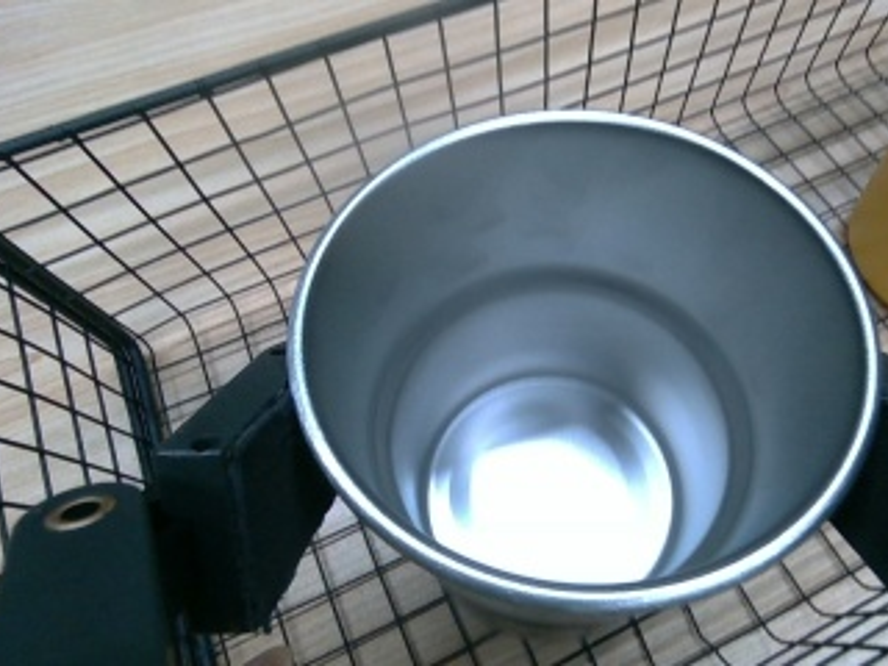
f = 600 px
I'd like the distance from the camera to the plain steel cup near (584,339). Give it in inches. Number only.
5.0
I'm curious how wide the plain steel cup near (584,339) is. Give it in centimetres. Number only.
6.9
